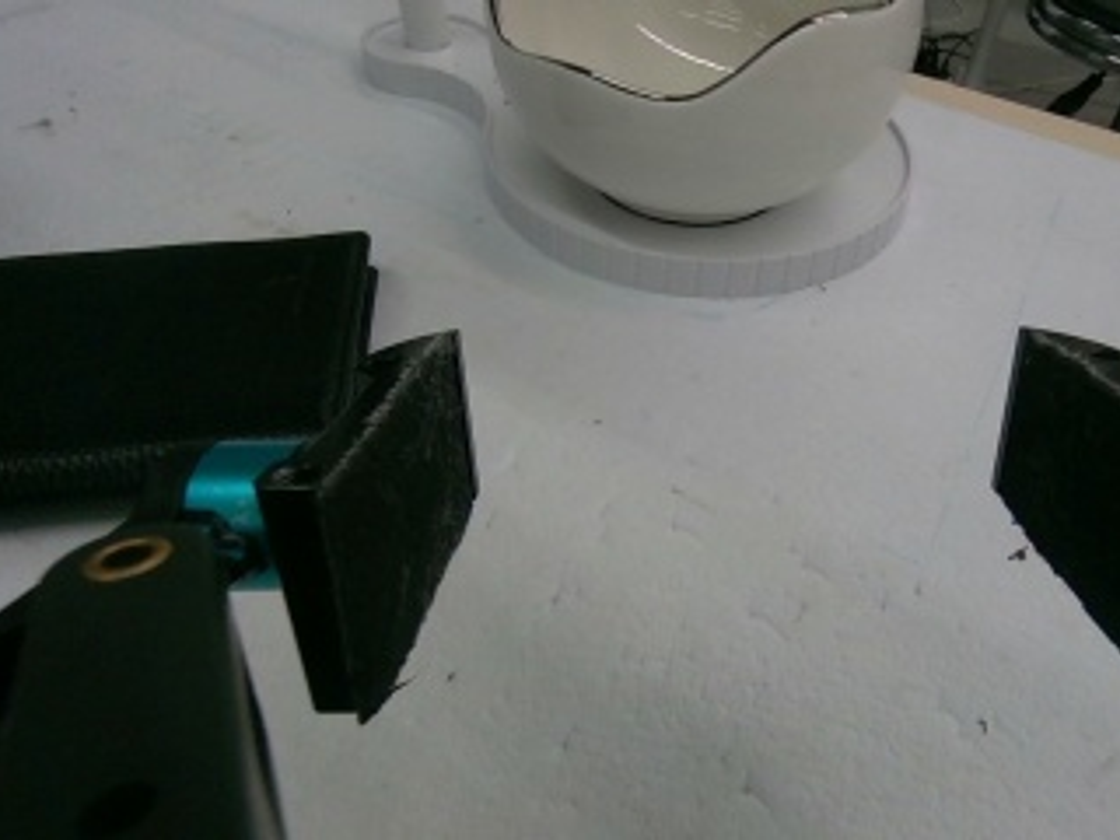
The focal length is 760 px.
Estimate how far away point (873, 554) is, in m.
0.19
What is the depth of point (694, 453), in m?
0.21
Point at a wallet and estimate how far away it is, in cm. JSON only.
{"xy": [120, 355], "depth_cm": 20.1}
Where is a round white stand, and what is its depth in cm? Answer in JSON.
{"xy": [764, 253], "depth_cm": 24.9}
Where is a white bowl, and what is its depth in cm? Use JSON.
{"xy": [705, 103], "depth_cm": 19.8}
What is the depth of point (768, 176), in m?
0.22
